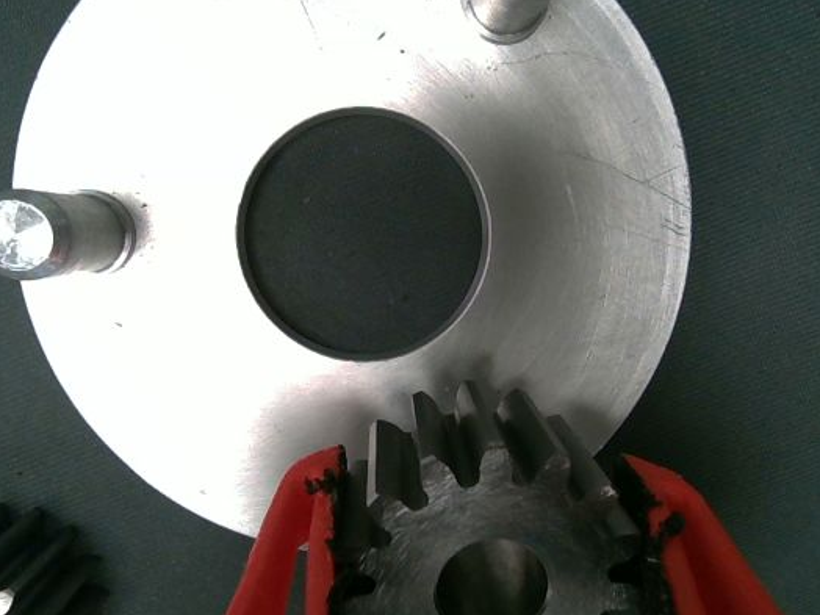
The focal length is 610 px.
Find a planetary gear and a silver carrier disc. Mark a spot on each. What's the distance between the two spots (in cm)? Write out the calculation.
Planetary gear: at (489, 571), depth ≈ 8.5 cm
Silver carrier disc: at (224, 85), depth ≈ 11.3 cm
Difference across the image ≈ 9.2 cm
Depth difference = 11.3 - 8.5 = 2.8 cm
Total distance = sqrt(difference across the image^2 + depth difference^2) = sqrt(9.2^2 + 2.8^2) = 9.6 cm
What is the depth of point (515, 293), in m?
0.124
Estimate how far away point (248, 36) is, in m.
0.112
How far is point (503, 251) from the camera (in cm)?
12.2
